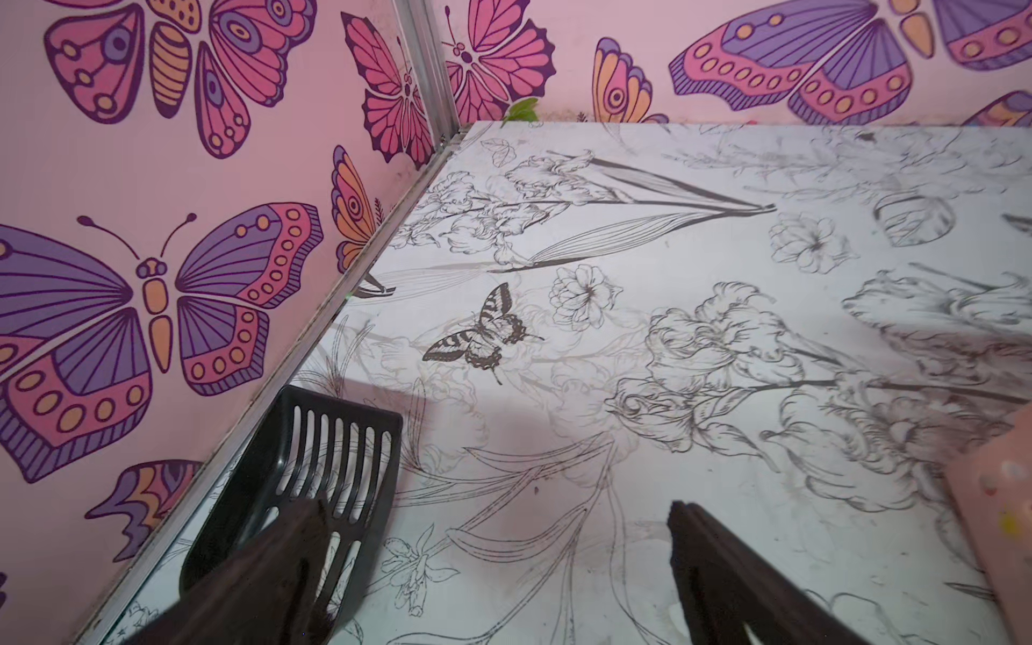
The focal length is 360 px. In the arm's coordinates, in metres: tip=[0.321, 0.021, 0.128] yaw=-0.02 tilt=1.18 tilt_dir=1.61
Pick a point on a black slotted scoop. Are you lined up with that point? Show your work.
Black slotted scoop: at (312, 464)
Spot straight below the gripper: (535, 581)
Offset right in the picture ≈ -0.141 m
Offset up in the picture ≈ 0.062 m
Picture right, in the arm's axes = (cos(yaw), sin(yaw)) = (cos(-0.02), sin(-0.02)) = (1.000, -0.020)
Picture up, in the arm's axes = (-sin(yaw), cos(yaw)) = (0.020, 1.000)
Move = offset right × picture right + offset up × picture up = -0.141 × (1.000, -0.020) + 0.062 × (0.020, 1.000) = (-0.140, 0.065) m
Goal = tip + move = (0.321, 0.021) + (-0.140, 0.065) = (0.181, 0.086) m
Distance to move = √((-0.140)² + 0.065²) = 0.154 m
Lined up (within 0.02 m)? 0.154 ≥ 0.02, so no
